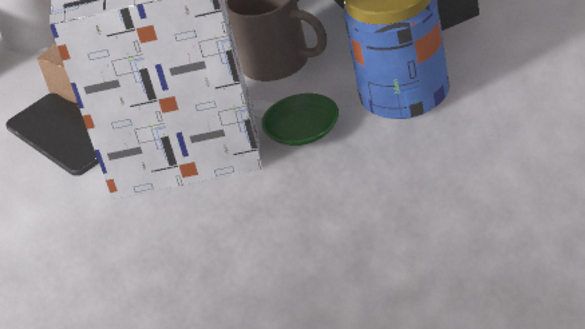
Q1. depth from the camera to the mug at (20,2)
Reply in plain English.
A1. That's 1.50 m.

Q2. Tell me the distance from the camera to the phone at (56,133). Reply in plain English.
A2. It's roughly 1.40 m from the lens.

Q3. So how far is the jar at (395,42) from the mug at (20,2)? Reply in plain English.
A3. approx 0.48 m

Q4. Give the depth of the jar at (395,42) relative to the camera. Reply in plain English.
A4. Approximately 1.25 m.

